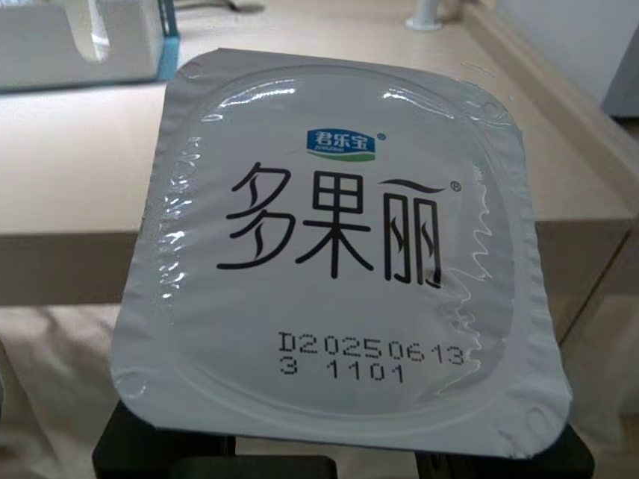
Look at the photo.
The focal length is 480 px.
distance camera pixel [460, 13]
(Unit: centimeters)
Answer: 79.9 centimeters
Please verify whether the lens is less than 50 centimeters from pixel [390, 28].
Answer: Nope
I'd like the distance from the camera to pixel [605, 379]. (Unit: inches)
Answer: 30.2 inches
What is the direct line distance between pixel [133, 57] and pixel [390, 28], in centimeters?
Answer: 39.8 centimeters
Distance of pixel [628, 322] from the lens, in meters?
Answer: 0.732 meters
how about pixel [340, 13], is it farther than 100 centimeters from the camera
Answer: Nope
